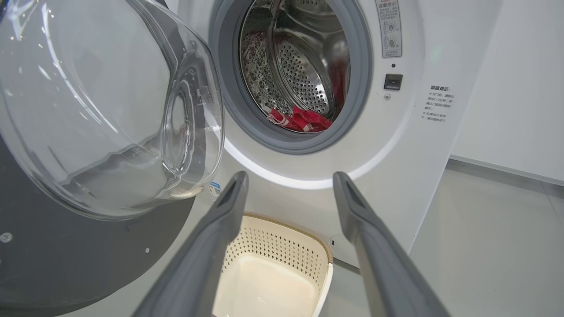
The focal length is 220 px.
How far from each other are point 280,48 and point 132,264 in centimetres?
68.8

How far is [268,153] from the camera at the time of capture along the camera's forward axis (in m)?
0.49

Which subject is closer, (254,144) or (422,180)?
(422,180)

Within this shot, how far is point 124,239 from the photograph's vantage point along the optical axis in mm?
250

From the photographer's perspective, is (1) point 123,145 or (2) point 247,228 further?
(2) point 247,228

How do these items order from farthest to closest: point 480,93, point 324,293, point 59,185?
point 480,93
point 324,293
point 59,185

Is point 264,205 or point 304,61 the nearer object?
point 264,205

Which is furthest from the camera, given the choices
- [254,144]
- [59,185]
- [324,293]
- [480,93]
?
[480,93]

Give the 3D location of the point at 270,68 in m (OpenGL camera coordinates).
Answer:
(-0.035, 0.292, -0.719)

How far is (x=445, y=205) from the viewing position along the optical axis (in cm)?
69.3

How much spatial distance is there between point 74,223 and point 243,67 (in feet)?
1.39

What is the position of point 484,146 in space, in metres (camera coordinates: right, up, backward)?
(0.707, 0.035, -0.728)

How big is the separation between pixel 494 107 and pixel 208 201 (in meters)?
0.98

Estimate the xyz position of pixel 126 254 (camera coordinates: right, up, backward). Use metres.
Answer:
(-0.184, -0.116, -0.253)

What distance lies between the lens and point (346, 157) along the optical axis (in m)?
0.39

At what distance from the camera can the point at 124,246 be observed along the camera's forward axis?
0.822 ft

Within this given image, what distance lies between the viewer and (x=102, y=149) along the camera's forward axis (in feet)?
0.61

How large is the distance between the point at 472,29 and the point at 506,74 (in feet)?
2.00

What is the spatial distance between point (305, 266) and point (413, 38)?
0.48 metres

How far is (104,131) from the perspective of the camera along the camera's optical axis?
0.596 ft

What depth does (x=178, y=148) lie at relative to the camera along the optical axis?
10.04 inches

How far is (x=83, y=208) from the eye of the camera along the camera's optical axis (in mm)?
199

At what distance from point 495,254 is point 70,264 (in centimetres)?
85.4
